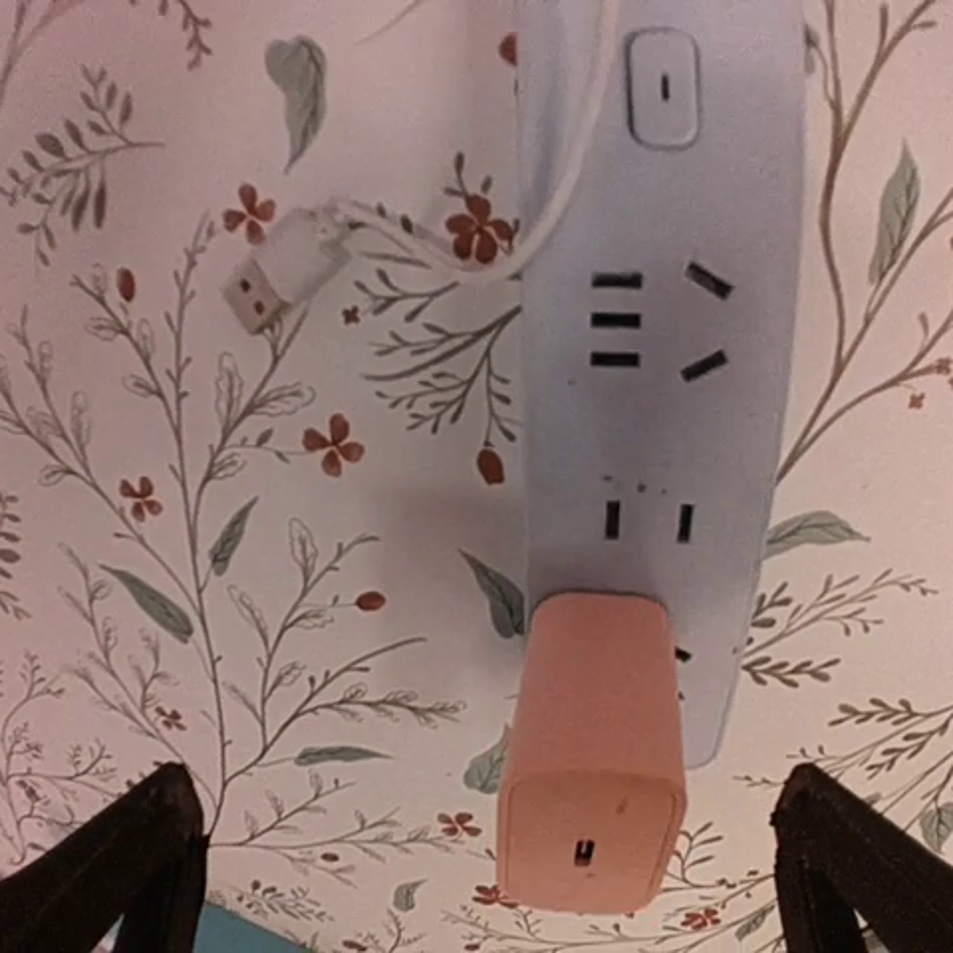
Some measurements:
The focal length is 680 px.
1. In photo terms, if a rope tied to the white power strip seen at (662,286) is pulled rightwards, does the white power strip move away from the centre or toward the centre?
away from the centre
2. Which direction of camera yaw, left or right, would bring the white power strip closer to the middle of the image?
right
